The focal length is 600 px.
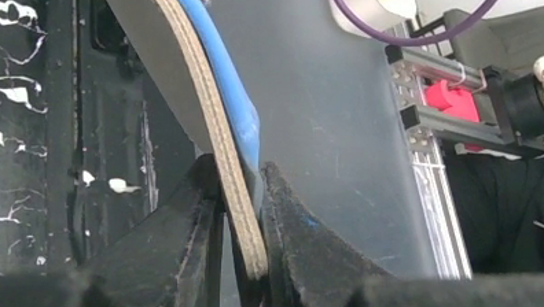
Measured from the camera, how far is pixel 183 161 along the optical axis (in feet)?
1.875

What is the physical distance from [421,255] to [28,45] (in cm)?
55.2

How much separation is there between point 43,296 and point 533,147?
1.175 meters

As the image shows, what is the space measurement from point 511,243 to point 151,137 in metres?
0.743

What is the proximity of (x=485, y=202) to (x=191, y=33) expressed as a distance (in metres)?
1.028

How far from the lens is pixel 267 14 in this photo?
740mm

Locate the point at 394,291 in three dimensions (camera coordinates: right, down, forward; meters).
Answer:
(0.007, 0.008, 0.035)

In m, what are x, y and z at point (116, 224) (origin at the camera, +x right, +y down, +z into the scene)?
(-0.132, 0.059, 0.504)

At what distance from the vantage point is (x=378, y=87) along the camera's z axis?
0.866 meters

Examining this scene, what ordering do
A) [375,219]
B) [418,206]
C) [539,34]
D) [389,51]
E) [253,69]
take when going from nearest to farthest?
[253,69] → [375,219] → [418,206] → [389,51] → [539,34]

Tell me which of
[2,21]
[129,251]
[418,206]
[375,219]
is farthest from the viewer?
[418,206]

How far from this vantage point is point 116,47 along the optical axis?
1.838 feet

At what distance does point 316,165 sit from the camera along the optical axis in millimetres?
711

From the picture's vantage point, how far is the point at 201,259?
3.49 inches

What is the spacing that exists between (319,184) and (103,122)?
28.0 centimetres

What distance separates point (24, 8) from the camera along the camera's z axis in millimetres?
504

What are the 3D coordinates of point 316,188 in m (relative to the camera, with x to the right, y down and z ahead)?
(0.051, 0.039, 0.697)

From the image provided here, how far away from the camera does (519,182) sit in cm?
110.1

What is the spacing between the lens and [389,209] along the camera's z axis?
0.784 metres

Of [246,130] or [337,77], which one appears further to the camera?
[337,77]

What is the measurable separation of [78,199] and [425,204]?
1.697 ft

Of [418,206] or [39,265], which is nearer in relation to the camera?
[39,265]

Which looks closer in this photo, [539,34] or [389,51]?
[389,51]
